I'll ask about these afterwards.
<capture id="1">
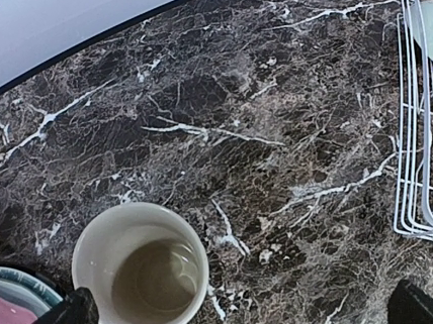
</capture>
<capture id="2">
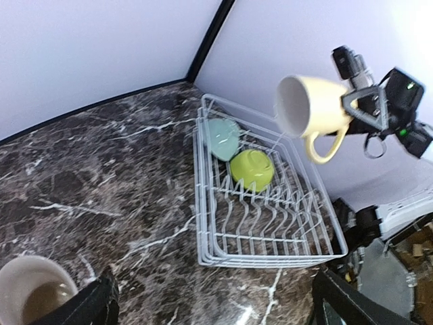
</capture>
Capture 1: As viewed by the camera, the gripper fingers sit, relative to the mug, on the right.
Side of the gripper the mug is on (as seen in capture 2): right
